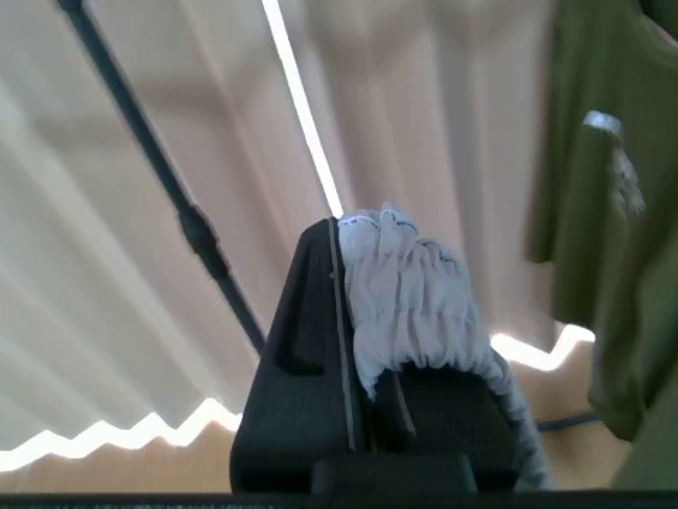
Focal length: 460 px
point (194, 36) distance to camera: 65.1cm.
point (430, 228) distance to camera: 89.6cm.
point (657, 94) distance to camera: 42.7cm.
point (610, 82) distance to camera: 47.2cm.
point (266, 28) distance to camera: 60.3cm.
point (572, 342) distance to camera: 117.8cm.
